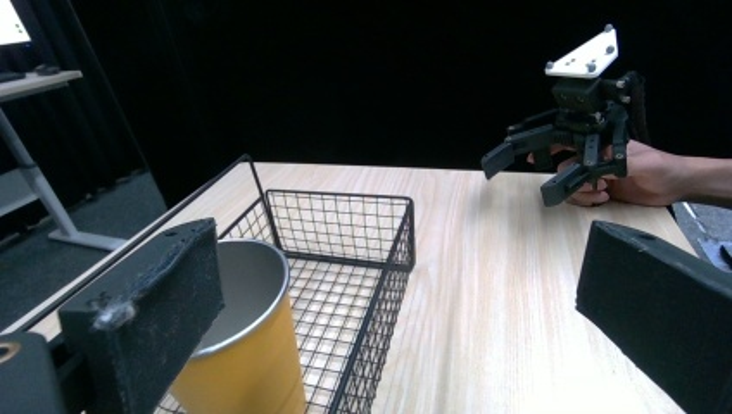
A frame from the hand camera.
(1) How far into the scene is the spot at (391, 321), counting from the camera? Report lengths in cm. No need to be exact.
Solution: 30 centimeters.
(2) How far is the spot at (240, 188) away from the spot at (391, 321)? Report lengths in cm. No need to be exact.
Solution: 35 centimeters.
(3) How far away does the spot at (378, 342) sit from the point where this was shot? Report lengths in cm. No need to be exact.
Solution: 29 centimeters.
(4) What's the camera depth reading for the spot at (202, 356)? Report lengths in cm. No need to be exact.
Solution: 16 centimeters.
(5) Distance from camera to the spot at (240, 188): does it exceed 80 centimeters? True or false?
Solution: False.
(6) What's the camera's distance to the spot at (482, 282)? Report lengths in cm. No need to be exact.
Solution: 34 centimeters.
